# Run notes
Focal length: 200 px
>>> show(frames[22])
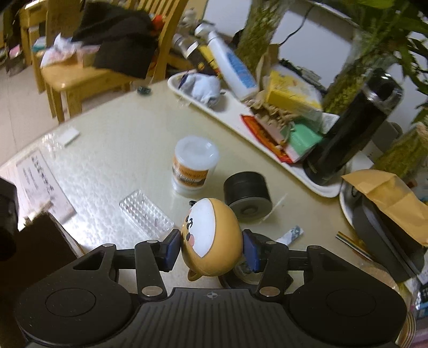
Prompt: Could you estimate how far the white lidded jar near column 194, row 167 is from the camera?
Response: 217 millimeters.

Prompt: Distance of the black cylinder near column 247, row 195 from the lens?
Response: 216 millimeters.

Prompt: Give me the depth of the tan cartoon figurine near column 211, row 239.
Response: 123 millimeters.

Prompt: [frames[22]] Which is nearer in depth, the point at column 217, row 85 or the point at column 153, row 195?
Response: The point at column 153, row 195.

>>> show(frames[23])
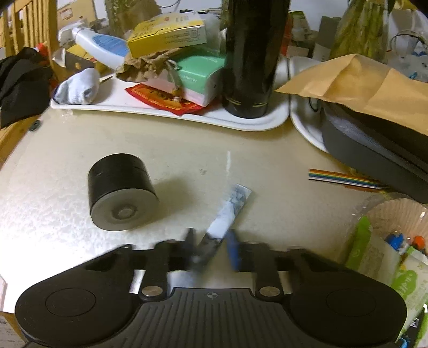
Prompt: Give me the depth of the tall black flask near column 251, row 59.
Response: 178 millimeters.

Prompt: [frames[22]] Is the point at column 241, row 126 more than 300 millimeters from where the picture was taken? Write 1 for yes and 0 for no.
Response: 1

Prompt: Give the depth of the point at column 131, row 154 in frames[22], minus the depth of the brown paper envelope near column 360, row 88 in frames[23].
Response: 145 millimeters.

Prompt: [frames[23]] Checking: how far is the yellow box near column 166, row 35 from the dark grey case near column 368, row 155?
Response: 254 millimeters.

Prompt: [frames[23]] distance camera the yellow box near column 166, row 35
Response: 183 millimeters.

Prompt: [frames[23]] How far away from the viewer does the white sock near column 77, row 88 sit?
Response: 242 millimeters.

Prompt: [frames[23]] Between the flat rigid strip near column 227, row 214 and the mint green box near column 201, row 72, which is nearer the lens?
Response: The flat rigid strip.

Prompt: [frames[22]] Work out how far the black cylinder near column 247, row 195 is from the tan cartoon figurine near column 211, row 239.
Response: 103 millimeters.

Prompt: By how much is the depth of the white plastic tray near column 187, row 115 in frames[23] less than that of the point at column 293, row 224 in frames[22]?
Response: 57 millimeters.

